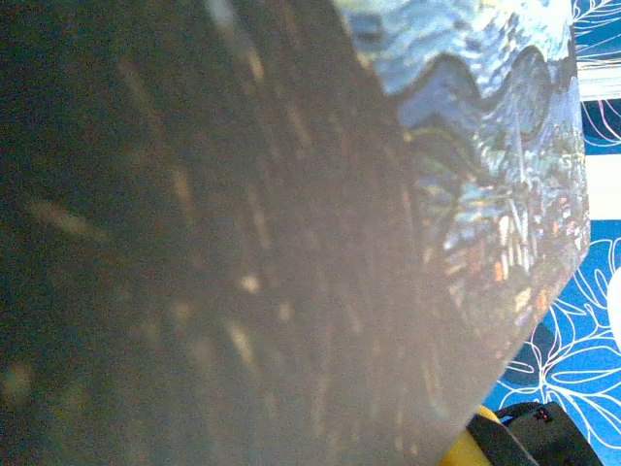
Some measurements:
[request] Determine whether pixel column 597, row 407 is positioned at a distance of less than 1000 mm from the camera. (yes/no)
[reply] Yes.
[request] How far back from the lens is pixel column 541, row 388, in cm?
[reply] 58.2
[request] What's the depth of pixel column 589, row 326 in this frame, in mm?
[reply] 592
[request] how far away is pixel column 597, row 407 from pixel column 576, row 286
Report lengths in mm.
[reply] 179
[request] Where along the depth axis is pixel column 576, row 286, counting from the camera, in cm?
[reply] 60.8
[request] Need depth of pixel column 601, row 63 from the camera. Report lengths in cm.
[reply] 61.2
